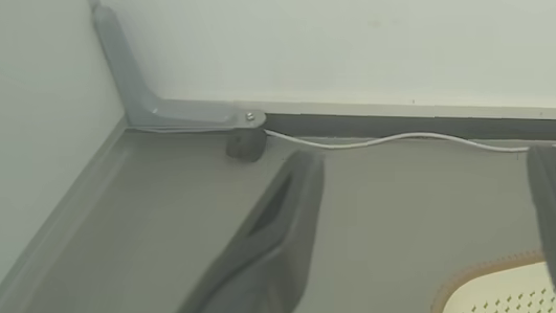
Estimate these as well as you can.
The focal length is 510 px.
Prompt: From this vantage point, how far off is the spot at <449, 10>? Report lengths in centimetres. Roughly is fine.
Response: 70 cm

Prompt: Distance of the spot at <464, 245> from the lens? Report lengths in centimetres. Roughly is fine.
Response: 66 cm

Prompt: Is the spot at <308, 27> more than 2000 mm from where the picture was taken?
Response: no

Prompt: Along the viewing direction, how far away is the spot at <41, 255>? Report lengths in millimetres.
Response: 742 mm

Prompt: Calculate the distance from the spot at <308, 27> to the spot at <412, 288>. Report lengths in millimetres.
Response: 404 mm

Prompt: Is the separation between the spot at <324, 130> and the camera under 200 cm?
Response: yes

